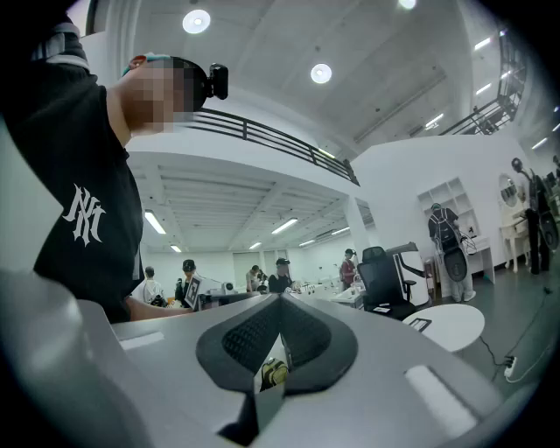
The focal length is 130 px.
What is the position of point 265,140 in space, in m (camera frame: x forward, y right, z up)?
(2.046, -0.251, 1.496)

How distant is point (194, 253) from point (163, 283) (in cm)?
169.9

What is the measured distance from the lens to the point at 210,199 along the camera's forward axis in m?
2.23

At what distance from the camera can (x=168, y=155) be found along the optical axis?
1003mm

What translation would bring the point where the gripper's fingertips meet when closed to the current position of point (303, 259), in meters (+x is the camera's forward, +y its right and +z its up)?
(6.849, 1.248, -1.698)

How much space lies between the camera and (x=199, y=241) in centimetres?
415.2

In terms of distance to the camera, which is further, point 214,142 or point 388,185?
point 388,185

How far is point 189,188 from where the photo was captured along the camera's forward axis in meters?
1.83

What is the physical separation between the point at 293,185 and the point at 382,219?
2367 millimetres

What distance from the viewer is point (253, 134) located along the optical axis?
1.87 metres

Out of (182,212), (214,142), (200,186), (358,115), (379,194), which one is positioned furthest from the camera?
(358,115)

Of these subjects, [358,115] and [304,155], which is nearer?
[304,155]

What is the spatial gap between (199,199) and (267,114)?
2.50 meters

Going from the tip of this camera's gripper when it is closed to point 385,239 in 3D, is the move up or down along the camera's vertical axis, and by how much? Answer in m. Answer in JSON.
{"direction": "down", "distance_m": 0.237}

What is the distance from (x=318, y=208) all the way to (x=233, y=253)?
4.09m

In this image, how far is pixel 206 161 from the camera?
1.24 metres

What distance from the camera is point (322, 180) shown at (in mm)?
2148

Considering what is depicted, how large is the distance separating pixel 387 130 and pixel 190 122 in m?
7.04

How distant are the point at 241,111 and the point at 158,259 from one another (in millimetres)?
5544

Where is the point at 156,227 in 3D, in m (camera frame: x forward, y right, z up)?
(2.004, -2.387, -0.002)

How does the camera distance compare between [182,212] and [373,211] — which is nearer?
[182,212]

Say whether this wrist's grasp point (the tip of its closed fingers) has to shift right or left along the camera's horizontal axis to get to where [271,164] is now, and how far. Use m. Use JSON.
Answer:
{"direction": "left", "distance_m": 0.104}

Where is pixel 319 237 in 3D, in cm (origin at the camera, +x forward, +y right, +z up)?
(598.7, 184.0, -49.5)

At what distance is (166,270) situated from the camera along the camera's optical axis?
3.97 meters

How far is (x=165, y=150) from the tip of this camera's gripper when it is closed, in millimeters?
1656

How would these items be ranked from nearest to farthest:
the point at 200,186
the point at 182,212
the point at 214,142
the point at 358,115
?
the point at 214,142 < the point at 200,186 < the point at 182,212 < the point at 358,115

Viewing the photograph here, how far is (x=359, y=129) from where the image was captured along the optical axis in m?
4.26
